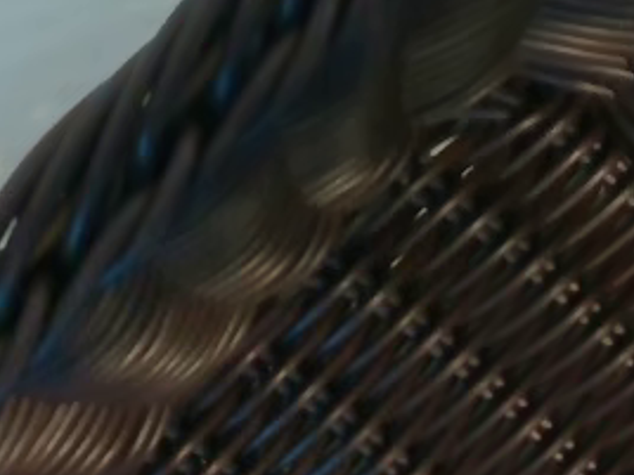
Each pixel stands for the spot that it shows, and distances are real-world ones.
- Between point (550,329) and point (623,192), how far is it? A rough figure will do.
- The actual distance between point (623,192) and point (550,329) is close to 3cm.
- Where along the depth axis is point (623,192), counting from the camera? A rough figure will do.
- Seen from the camera, point (623,192) lies at a depth of 21cm.
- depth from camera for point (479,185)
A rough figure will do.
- The range from the camera to point (479,185) is 21cm.
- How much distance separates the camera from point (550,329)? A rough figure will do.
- The camera's distance to point (550,329) comes out to 21cm.
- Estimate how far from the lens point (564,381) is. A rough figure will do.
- The camera sees point (564,381) at a depth of 21cm.
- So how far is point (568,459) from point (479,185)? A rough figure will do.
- The 3D distance between point (568,459) and point (479,185) comes to 5cm.
